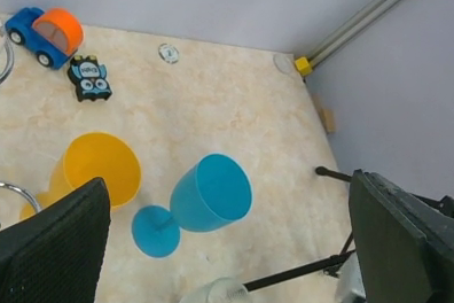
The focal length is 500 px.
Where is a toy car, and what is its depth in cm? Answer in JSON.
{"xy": [47, 31], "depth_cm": 68.1}
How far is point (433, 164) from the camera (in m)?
0.927
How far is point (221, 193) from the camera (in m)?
0.628
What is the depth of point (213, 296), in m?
0.566
